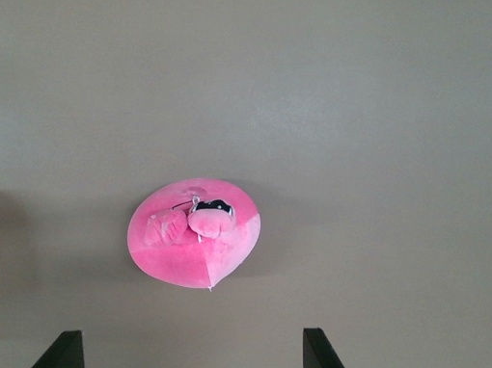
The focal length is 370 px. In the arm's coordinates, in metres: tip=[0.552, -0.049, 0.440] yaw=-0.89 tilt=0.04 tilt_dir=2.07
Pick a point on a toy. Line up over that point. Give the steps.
Toy: pixel (195, 231)
Spot straight below the gripper: (215, 227)
Gap right in the image ≈ -0.026 m
Gap up in the image ≈ -0.008 m
Image right, in the arm's axes = (cos(yaw), sin(yaw)) = (cos(-0.89), sin(-0.89)) = (0.629, -0.777)
Image up, in the arm's axes = (-sin(yaw), cos(yaw)) = (0.777, 0.629)
Move = gap right · image right + gap up · image up = -0.026 · (0.629, -0.777) + (-0.008) · (0.777, 0.629) = (-0.023, 0.015) m
Target = tip + move = (0.552, -0.049) + (-0.023, 0.015) = (0.529, -0.034) m
Distance to move = √((-0.023)² + 0.015²) = 0.027 m
Lined up before moving (within 0.02 m)? 0.027 ≥ 0.02, so no
